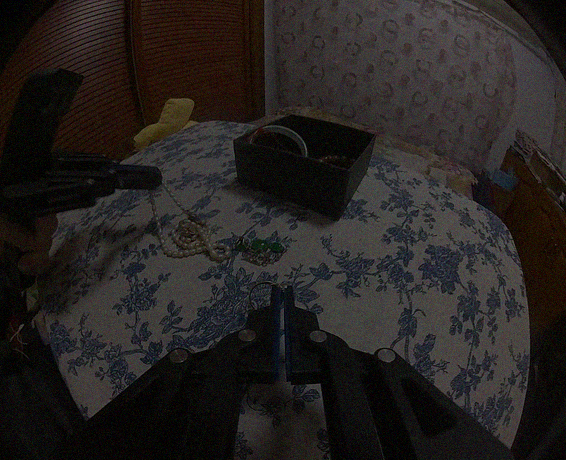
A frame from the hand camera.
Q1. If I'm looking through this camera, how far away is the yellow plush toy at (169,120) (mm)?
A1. 542 millimetres

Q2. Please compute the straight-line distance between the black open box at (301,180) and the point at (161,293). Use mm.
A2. 159 millimetres

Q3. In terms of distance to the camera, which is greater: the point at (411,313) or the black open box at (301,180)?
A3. the black open box at (301,180)

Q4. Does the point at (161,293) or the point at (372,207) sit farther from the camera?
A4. the point at (372,207)

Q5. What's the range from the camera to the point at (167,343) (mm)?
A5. 124 millimetres

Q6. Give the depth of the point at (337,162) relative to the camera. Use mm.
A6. 275 millimetres

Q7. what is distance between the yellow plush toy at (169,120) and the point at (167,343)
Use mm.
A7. 667 millimetres

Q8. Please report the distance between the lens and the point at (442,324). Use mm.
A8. 130 millimetres

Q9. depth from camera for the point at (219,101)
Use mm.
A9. 982 millimetres

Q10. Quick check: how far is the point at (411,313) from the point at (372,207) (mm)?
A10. 126 millimetres

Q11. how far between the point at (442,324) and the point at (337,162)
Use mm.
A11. 231 millimetres

